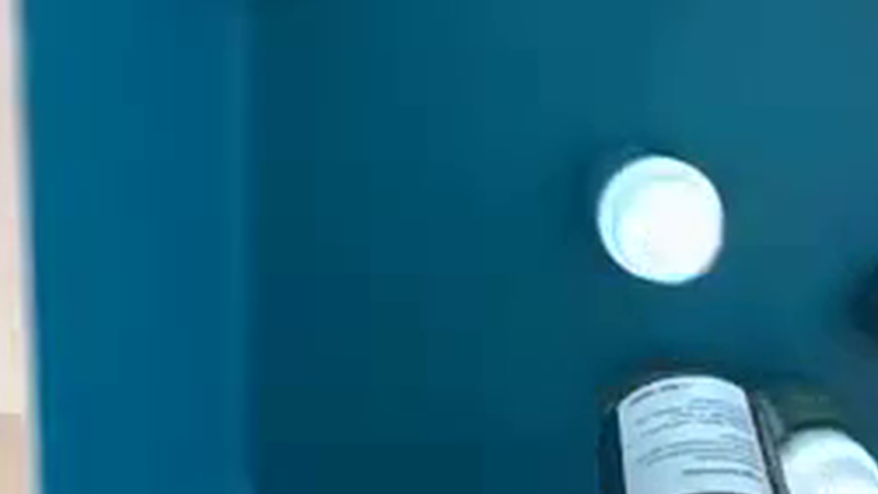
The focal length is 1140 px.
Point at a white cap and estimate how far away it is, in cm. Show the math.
Position in the image: (659, 215)
Endpoints: (599, 220), (722, 220)
Span in the image = 722 − 599 = 123 px
True span ≈ 1.8 cm
Distance = focal length × true span ÷ span in the image = 1140 × 1.8 ÷ 123 = 16.7 cm
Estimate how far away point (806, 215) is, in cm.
20.6
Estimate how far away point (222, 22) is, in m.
0.18
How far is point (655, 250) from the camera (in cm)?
16.5
